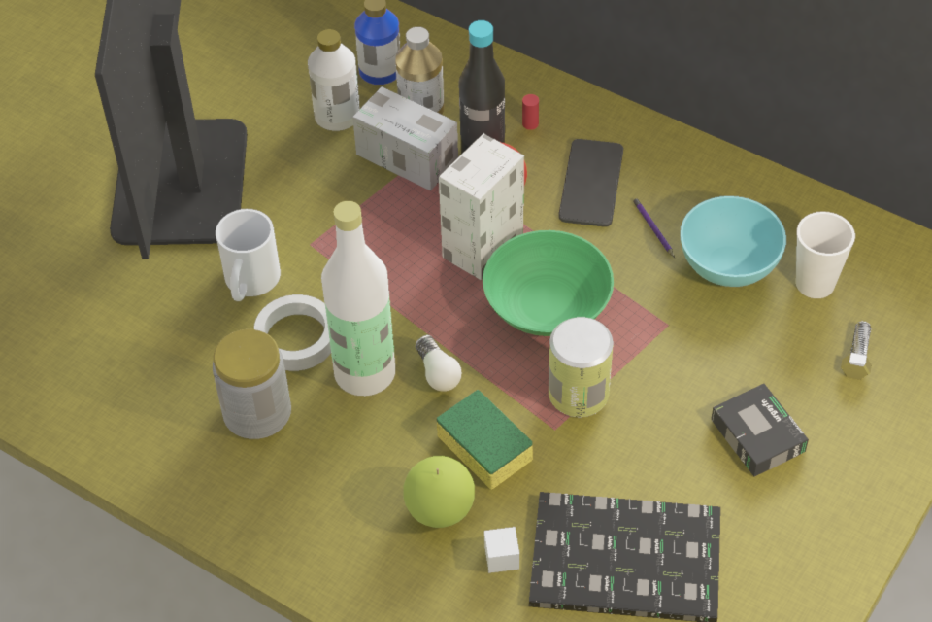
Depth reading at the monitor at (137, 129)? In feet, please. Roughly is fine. 7 feet
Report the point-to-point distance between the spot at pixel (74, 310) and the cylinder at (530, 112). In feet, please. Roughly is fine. 2 feet
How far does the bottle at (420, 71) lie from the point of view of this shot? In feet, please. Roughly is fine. 8 feet
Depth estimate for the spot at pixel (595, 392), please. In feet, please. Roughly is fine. 7 feet
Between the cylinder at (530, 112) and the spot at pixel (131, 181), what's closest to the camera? the spot at pixel (131, 181)
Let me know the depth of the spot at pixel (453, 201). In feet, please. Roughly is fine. 7 feet
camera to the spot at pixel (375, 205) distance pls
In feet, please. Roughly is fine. 8 feet
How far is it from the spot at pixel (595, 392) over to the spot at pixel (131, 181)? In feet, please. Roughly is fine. 2 feet
